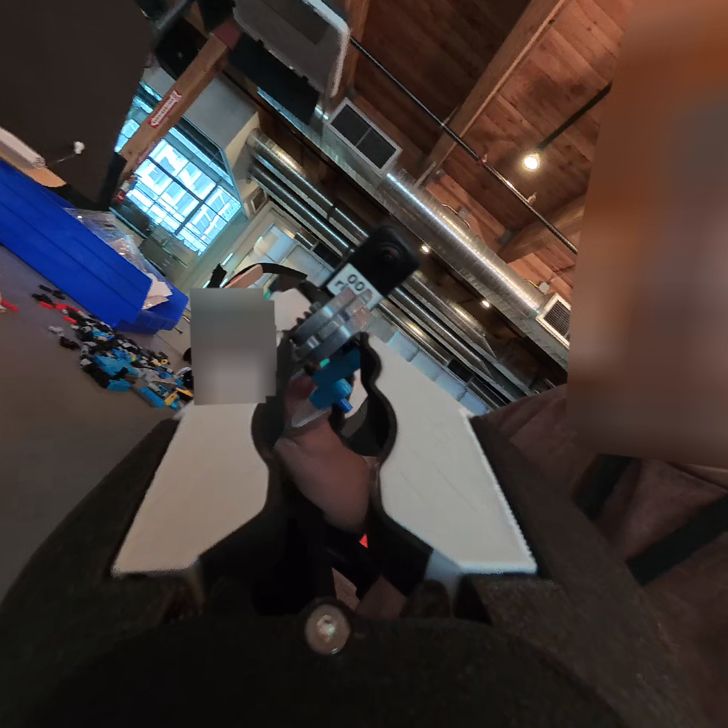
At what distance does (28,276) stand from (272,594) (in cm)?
55.9

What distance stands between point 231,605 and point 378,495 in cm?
3.1

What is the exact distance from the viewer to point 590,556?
0.067 meters

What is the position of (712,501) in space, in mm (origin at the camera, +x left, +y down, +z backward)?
(-212, 85, -262)

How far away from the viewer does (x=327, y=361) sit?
0.542 feet

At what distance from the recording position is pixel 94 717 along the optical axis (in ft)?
0.133

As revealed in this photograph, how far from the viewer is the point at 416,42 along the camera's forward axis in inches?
129.38

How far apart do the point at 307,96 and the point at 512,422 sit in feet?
2.923

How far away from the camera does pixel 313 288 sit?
313mm

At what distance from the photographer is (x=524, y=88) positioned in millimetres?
3077

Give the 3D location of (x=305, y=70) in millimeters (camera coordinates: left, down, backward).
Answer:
(139, -654, -886)

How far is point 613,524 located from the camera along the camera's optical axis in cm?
29.5

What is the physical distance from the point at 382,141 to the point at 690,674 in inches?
158.78

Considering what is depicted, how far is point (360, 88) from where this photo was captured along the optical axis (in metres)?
4.124

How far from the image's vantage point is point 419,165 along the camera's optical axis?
4300 mm

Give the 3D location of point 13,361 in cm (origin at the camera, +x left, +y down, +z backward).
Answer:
(29.5, -0.3, -30.5)

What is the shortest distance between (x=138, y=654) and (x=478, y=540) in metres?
0.052
